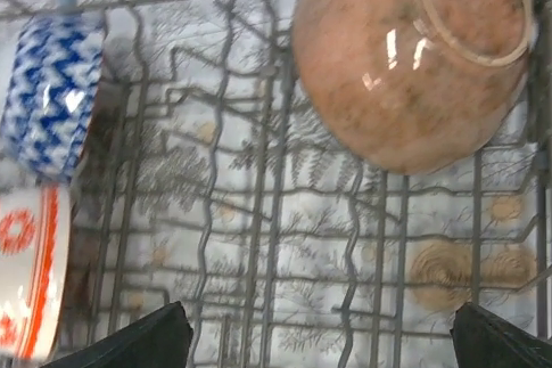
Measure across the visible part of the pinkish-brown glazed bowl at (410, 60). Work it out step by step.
Physical size: about 10.8 cm
Edges: (298, 74), (525, 74)
Apparent size = 525 - 298 = 227 px
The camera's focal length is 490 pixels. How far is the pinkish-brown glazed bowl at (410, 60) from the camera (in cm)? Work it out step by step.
Distance = focal length * physical size / apparent size = 490 * 10.8 / 227 = 23.3 cm
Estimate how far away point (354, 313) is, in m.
0.309
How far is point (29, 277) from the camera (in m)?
0.265
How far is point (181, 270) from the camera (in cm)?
34.4
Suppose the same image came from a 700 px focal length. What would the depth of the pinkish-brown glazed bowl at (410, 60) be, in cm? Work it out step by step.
Distance = focal length * physical size / apparent size = 700 * 10.8 / 227 = 33.3 cm
